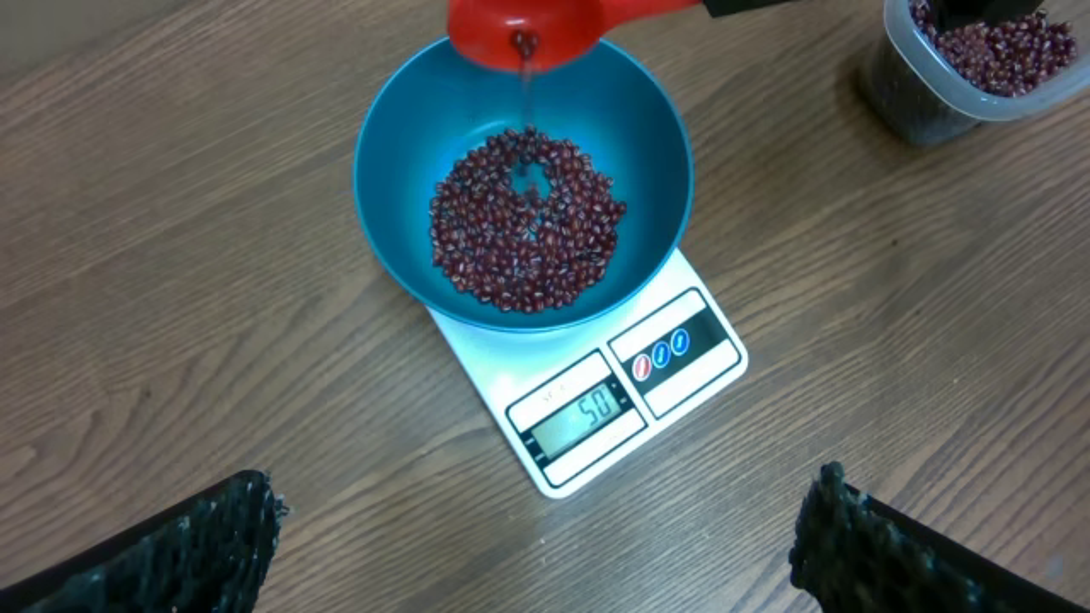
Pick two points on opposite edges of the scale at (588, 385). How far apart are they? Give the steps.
Real span ≈ 15.2 cm
Edge pixels: (490, 409), (699, 279)
Span in the image = √((699 − 490)² + (409 − 279)²) = 246 px
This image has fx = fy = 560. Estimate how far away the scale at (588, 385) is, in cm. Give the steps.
Depth = focal length × real span ÷ span in the image = 560 × 15.2 ÷ 246 = 34.6 cm
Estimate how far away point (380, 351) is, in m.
0.35
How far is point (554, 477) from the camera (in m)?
0.32
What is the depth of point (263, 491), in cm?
9.2
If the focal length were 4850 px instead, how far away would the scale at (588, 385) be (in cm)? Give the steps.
Depth = focal length × real span ÷ span in the image = 4850 × 15.2 ÷ 246 = 299.7 cm
